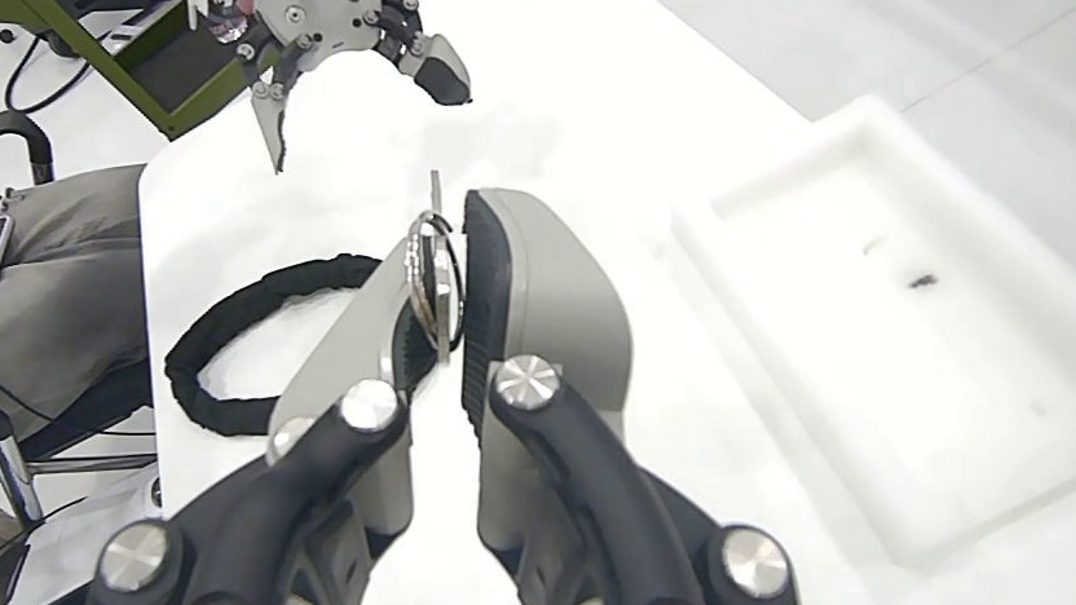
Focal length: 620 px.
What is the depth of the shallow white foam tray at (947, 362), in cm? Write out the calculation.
True size ≈ 24.9 cm
Edge pixels: (811, 132), (1054, 492)
Apparent size = √((1054 - 811)² + (492 - 132)²) = 434 px
Depth = focal length × true size / apparent size = 620 × 24.9 / 434 = 35.6 cm
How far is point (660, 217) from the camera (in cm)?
48.0
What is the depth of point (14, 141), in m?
2.227
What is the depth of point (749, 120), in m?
0.497
